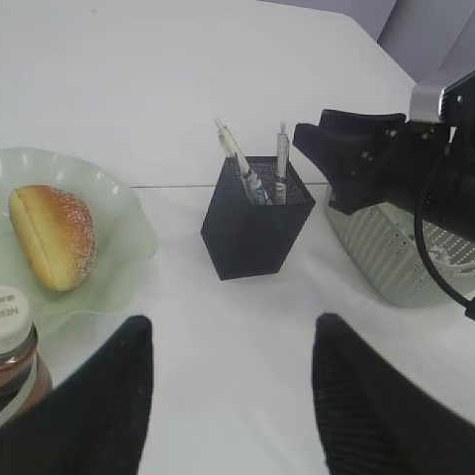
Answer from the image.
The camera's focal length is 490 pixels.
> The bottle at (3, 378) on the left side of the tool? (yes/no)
Yes
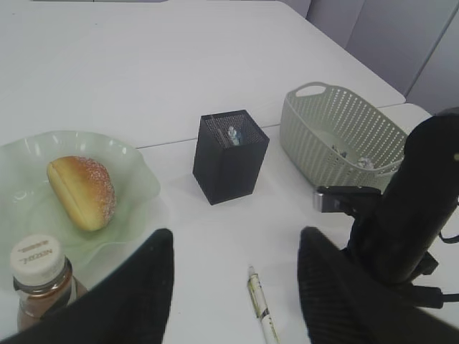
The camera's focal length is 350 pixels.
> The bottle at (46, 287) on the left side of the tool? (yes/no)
Yes
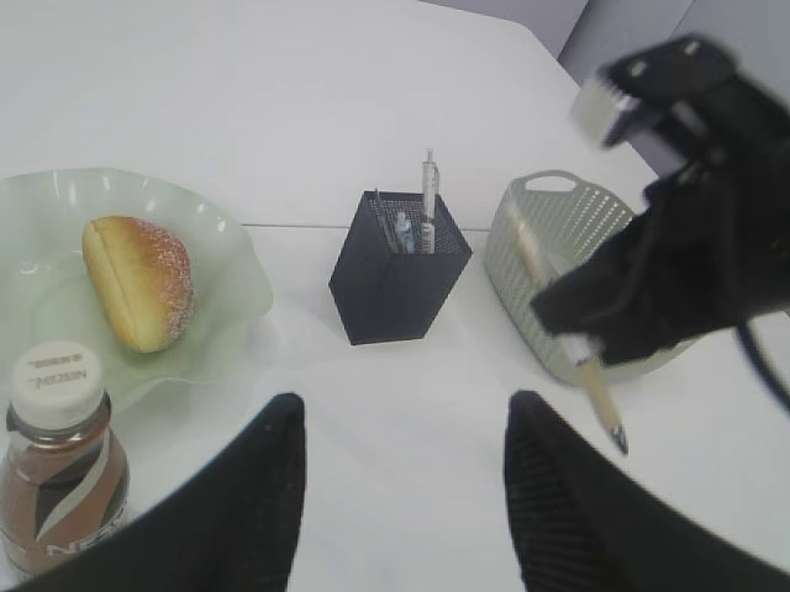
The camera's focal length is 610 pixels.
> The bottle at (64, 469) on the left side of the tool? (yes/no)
Yes
